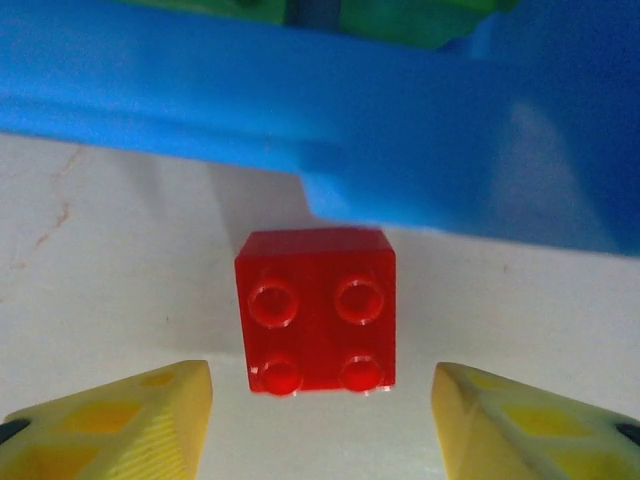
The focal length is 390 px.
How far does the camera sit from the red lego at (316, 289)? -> About 0.077 m.
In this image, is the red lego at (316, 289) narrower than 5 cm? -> Yes.
